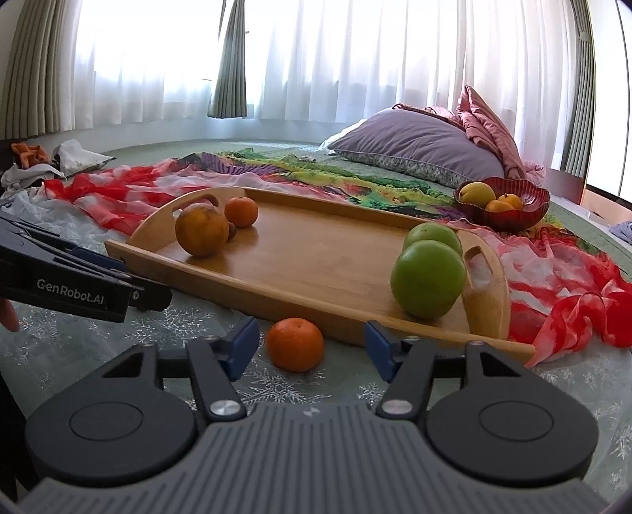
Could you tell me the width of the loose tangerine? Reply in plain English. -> 34 millimeters
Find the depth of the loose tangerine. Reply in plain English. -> I'd estimate 161 millimeters.
